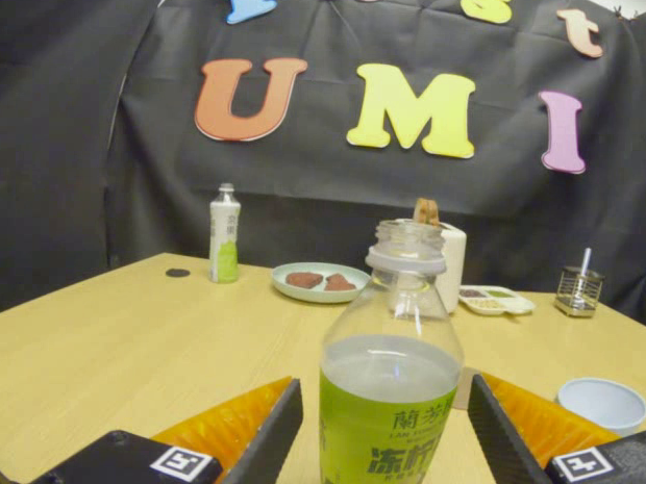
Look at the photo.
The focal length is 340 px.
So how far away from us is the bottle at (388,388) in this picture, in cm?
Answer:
9.8 centimetres
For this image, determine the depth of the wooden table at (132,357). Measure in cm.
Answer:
29.1 centimetres
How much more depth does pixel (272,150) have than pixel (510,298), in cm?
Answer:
21.4 centimetres
